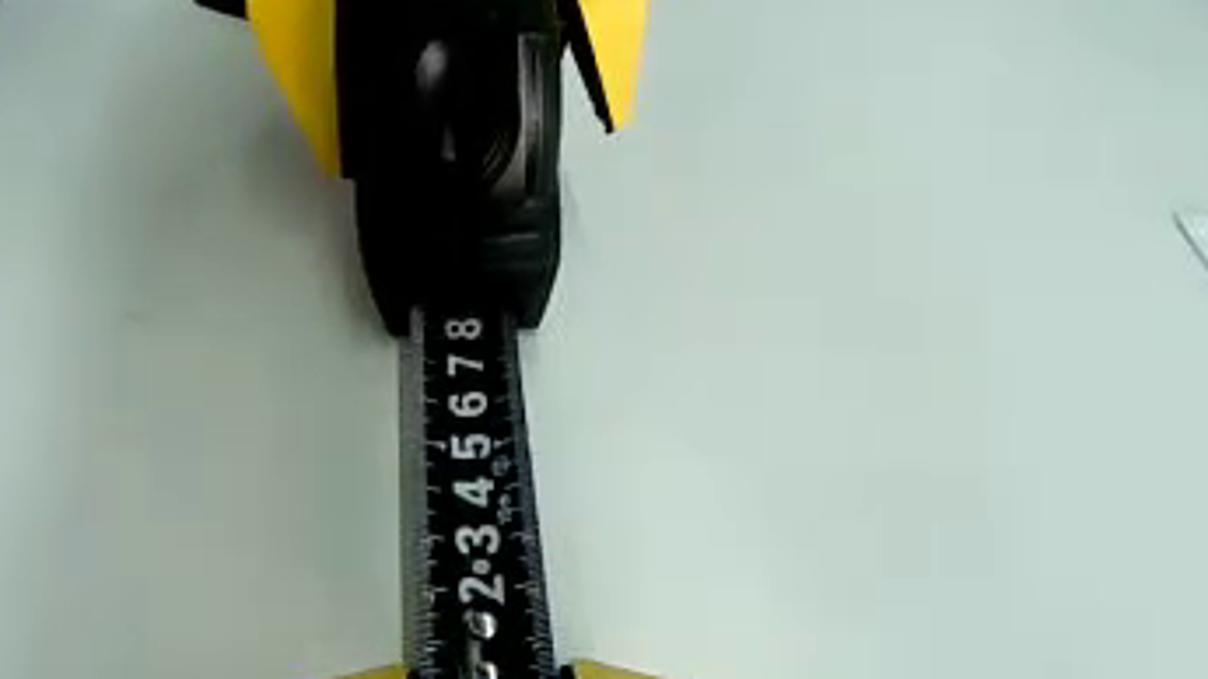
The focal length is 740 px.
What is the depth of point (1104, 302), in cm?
18.0
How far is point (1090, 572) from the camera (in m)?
0.128
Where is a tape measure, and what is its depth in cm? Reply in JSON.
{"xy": [477, 621], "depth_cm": 11.9}
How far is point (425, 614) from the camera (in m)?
0.119
